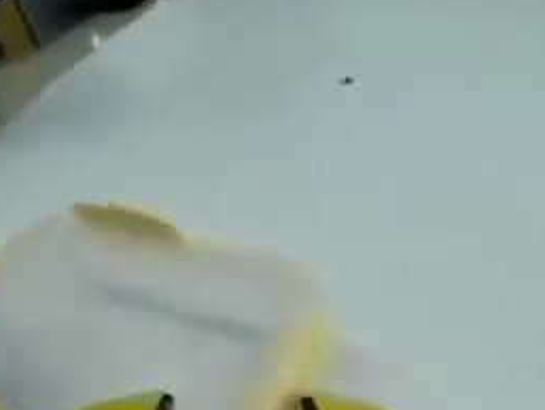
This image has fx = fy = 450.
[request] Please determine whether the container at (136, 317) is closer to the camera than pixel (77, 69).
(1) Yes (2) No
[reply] 1
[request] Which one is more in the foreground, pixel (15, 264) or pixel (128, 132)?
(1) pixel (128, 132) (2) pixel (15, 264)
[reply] 2
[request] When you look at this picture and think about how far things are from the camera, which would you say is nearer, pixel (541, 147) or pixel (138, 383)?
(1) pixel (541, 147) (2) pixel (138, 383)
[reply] 2
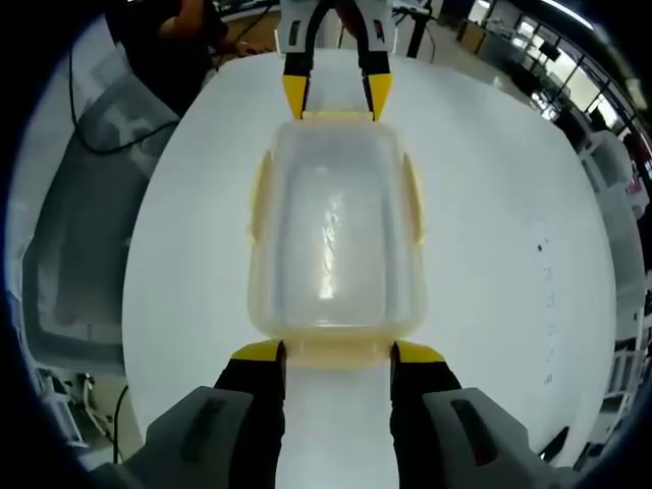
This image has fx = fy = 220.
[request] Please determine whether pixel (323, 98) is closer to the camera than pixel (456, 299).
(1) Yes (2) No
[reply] 2
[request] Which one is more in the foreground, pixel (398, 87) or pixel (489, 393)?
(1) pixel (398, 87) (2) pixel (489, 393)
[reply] 2
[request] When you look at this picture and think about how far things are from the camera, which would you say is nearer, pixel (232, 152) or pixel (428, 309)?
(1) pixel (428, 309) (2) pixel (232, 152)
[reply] 1
